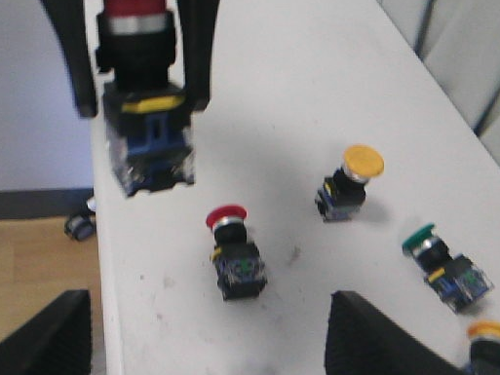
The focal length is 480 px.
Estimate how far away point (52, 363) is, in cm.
8.9
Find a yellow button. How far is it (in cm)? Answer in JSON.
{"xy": [363, 160], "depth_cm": 44.8}
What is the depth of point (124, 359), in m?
0.374
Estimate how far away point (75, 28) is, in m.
0.171
